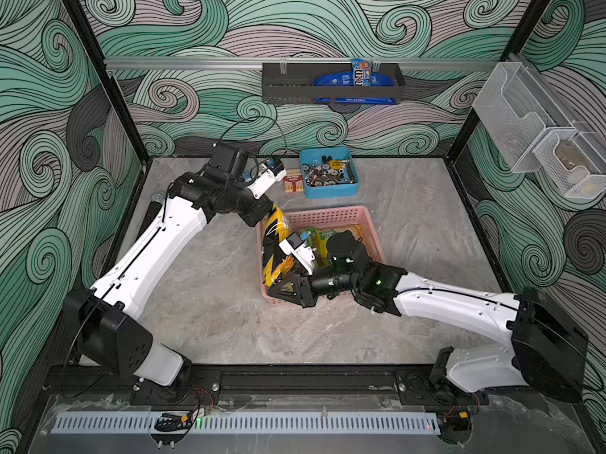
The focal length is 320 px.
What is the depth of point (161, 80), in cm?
103.2
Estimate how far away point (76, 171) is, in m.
0.88
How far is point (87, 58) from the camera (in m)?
0.93
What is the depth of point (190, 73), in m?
1.02
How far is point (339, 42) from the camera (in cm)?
94.2
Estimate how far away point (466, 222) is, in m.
1.05
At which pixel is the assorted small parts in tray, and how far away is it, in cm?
(330, 172), 117.4 cm
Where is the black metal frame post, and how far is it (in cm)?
(120, 96), 106.2 cm
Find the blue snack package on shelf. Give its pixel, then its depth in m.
(361, 75), 0.915 m
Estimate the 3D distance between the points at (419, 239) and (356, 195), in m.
0.24
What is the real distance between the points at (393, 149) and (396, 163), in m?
0.07
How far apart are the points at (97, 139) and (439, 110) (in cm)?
112.2
